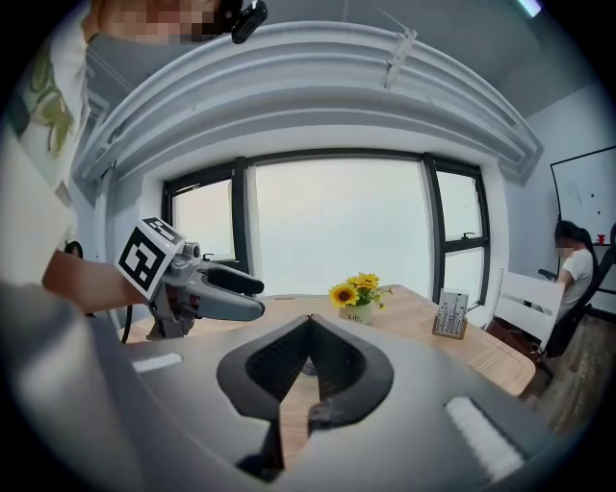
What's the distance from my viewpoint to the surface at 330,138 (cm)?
The surface at 330,138 sits about 91.7cm away.
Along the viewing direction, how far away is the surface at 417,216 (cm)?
Estimated at 111.3cm.
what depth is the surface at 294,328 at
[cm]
It's 8.6cm away.
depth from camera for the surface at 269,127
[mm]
Looks like 781mm.
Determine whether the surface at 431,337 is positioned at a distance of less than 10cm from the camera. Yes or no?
no
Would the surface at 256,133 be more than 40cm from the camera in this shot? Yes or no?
yes
